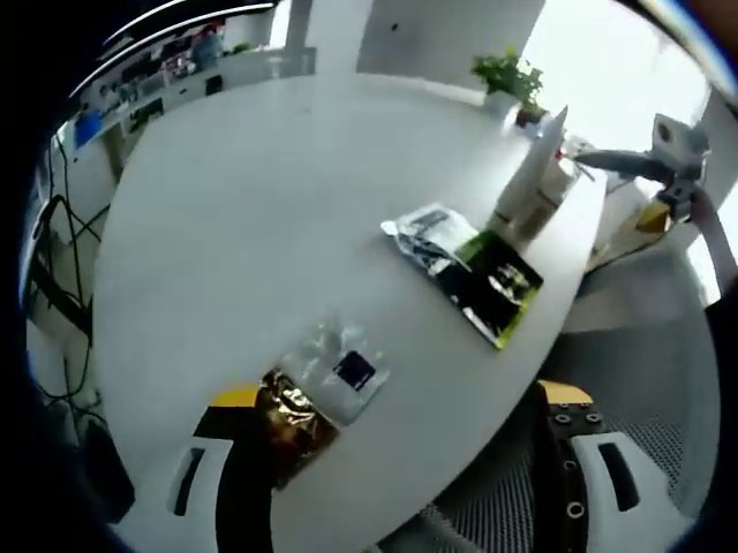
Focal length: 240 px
So how far is the spot at <201, 275> from the spot at <535, 148>? Give it in mm. Number only.
323
Taking depth into account, what's the distance between the spot at <298, 358> and the spot at <228, 146>? Give it in mm. Number only.
370
Which one's further back, the spot at <535, 148> or the spot at <460, 81>?
spot at <460, 81>
From the camera's point of view, which is nearer: the spot at <340, 286> or the spot at <457, 471>?
spot at <457, 471>
How far apart, point to point, are the spot at <457, 471> and the spot at <340, 286>? Give it in mm. Number only.
167
